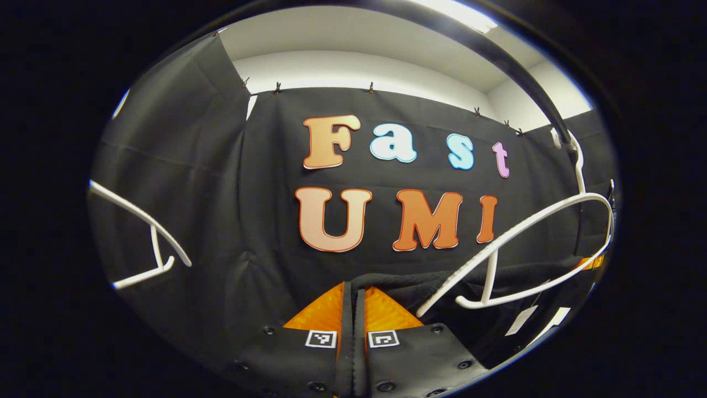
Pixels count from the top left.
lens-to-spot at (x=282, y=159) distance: 0.755 m
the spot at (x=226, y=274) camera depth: 0.530 m
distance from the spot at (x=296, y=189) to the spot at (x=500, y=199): 1.067 m
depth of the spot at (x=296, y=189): 0.740 m
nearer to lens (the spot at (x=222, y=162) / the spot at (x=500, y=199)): the spot at (x=222, y=162)
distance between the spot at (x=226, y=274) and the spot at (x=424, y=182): 0.968 m
